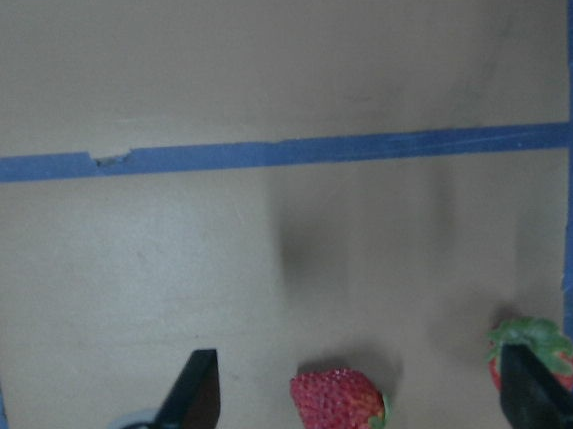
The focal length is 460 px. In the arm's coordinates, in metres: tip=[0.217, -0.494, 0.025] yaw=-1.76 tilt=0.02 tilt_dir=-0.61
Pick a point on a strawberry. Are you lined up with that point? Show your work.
Strawberry: at (338, 398)
Spot straight below the gripper: (351, 325)
Error right in the picture ≈ -0.006 m
Error up in the picture ≈ -0.020 m
Picture right, in the arm's axes = (cos(yaw), sin(yaw)) = (cos(-1.76), sin(-1.76)) = (-0.188, -0.982)
Picture up, in the arm's axes = (-sin(yaw), cos(yaw)) = (0.982, -0.188)
Move = error right × picture right + error up × picture up = -0.006 × (-0.188, -0.982) + (-0.020) × (0.982, -0.188) = (-0.019, 0.010) m
Goal = tip + move = (0.217, -0.494) + (-0.019, 0.010) = (0.198, -0.484) m
Length of the move = √((-0.019)² + 0.010²) = 0.021 m
Lined up (within 0.02 m)? 0.021 ≥ 0.02, so no
